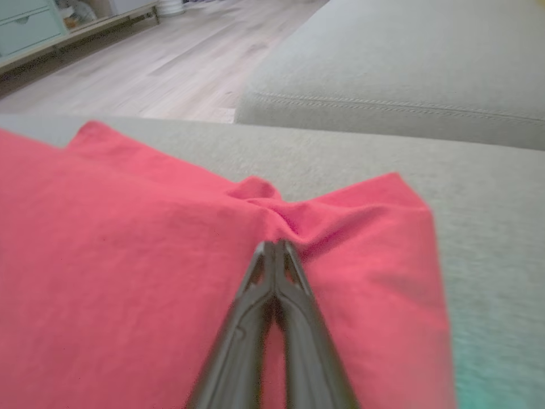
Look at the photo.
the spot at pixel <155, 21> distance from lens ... 263cm
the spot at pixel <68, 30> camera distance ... 184cm
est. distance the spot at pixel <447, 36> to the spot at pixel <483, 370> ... 47cm
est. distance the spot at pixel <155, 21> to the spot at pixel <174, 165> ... 314cm
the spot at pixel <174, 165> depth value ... 15cm
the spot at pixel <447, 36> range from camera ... 41cm
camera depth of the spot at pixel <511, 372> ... 8cm
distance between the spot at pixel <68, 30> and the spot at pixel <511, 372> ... 255cm
